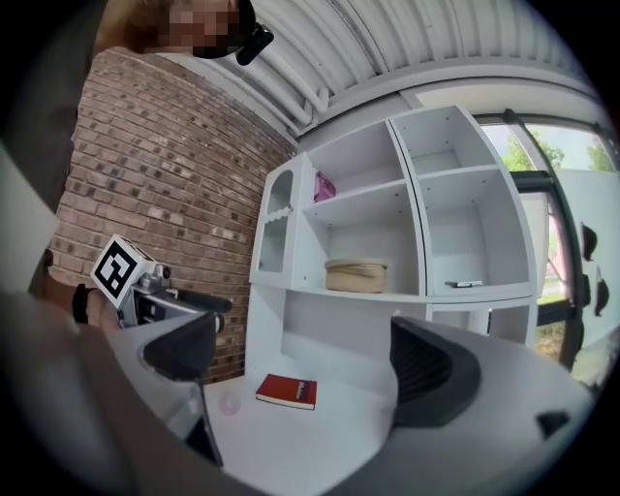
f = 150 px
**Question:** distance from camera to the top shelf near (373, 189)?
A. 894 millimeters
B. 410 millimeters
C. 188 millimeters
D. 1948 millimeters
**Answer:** B

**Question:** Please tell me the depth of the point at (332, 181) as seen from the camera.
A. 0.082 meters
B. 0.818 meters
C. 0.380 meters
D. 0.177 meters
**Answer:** B

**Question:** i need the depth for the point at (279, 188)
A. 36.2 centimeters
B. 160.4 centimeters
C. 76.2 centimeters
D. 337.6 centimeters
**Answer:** C

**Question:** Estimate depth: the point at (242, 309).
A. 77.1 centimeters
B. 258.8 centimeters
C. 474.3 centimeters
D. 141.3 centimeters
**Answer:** A

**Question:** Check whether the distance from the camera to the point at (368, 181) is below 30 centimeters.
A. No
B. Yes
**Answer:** A

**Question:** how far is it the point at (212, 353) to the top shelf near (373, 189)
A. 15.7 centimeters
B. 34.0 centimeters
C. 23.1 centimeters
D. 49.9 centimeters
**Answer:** D

